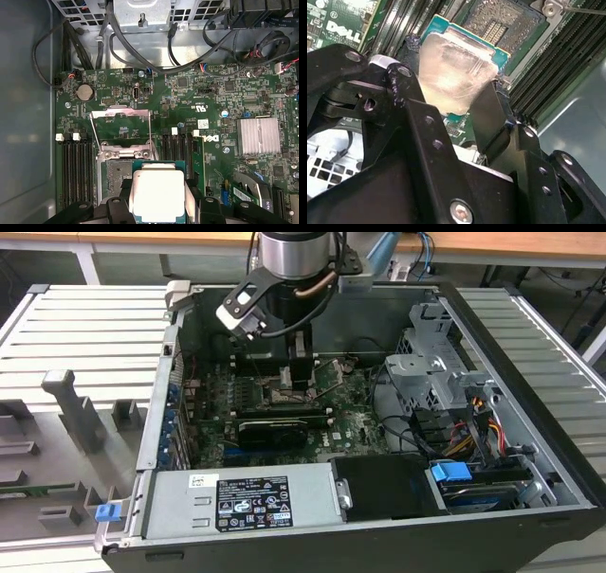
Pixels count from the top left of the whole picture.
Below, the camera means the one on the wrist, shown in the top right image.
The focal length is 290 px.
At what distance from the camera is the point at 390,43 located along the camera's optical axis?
0.683ft

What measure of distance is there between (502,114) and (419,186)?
0.239ft

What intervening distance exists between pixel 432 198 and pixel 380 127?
5.2 centimetres

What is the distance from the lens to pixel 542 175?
0.096 meters

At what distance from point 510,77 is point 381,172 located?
0.605 ft

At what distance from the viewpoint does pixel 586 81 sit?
0.244 m

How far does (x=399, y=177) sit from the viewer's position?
7.1 cm

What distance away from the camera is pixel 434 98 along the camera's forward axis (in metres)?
0.153

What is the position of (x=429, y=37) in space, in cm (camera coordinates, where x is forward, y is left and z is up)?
(13.3, 1.3, 3.5)

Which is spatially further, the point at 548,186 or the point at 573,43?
the point at 573,43

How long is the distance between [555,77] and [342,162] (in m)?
0.230

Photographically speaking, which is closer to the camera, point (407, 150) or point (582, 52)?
point (407, 150)

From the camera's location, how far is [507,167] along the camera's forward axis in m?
0.107

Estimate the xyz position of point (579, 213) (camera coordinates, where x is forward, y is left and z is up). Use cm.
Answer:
(10.3, -4.2, -3.5)

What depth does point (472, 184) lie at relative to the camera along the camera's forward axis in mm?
84

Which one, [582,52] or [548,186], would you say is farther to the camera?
[582,52]

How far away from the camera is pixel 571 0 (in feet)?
0.660

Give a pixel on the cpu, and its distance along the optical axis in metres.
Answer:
[458, 75], 0.147 metres
